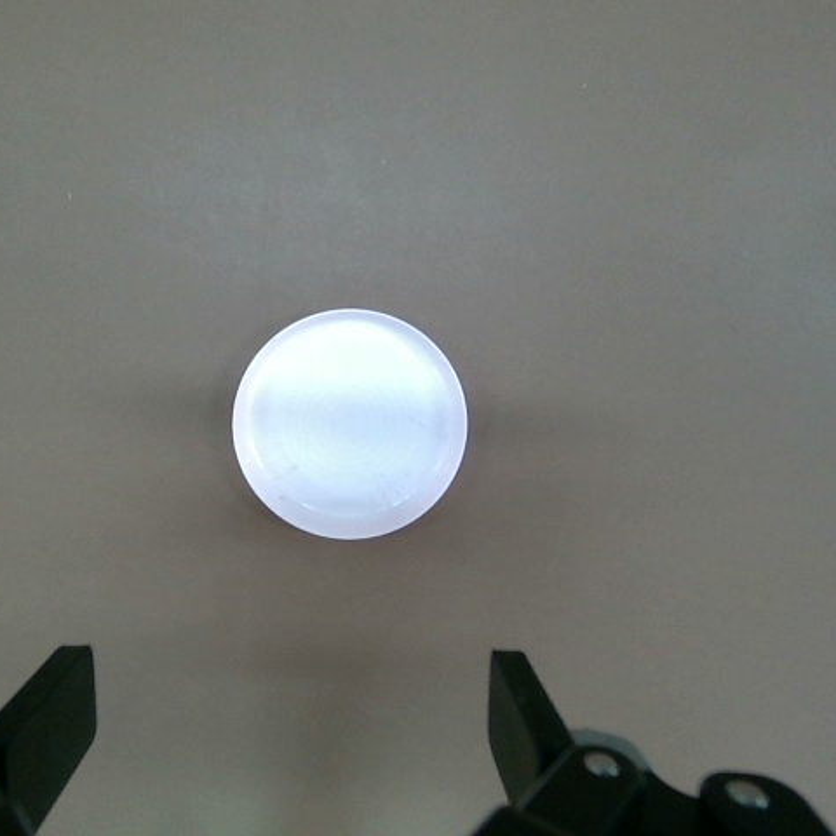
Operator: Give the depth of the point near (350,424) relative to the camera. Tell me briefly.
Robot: Roughly 541 mm.
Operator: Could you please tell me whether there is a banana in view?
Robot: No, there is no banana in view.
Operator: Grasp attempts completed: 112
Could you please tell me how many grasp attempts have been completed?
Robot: 112 grasp attempts have been completed.
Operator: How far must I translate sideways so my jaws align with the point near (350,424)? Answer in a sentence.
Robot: It comes to 21 mm to the right.
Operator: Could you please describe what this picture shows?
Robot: A round, whitish, translucent-looking object sits on a plain greyish-brown surface, with the dark jaws of a gripper visible at the bottom edge.
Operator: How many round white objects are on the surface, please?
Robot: There is one round white object on the surface.
